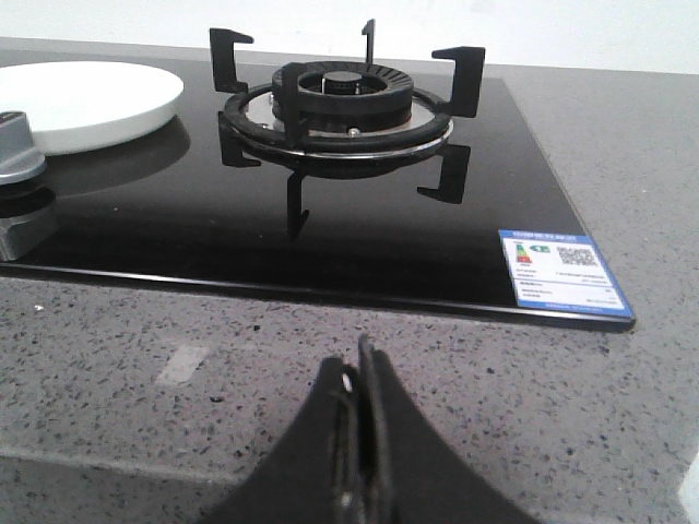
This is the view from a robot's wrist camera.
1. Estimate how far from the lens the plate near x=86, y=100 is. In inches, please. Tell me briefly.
Seen from the camera, the plate near x=86, y=100 lies at a depth of 17.3 in.
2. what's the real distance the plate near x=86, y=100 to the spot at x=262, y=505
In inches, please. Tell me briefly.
The plate near x=86, y=100 and the spot at x=262, y=505 sit about 17.8 in from each other.
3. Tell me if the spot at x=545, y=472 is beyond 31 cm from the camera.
no
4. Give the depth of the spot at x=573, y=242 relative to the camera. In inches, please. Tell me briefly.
The estimated depth of the spot at x=573, y=242 from the camera is 10.7 in.
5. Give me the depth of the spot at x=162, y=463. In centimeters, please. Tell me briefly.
The spot at x=162, y=463 has a depth from the camera of 16.2 cm.
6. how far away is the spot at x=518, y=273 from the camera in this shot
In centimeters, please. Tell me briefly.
Measured from the camera, the spot at x=518, y=273 is 24.6 cm away.
